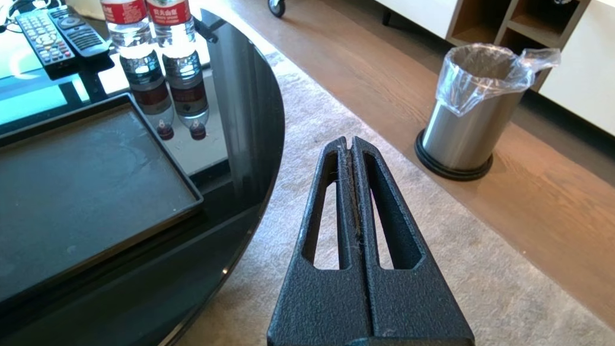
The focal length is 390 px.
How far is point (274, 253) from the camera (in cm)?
91.7
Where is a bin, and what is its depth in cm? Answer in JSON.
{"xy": [501, 83], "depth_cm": 86.6}
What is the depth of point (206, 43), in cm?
69.8
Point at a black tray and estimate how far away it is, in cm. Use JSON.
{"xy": [56, 194], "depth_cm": 44.0}
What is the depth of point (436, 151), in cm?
110.3
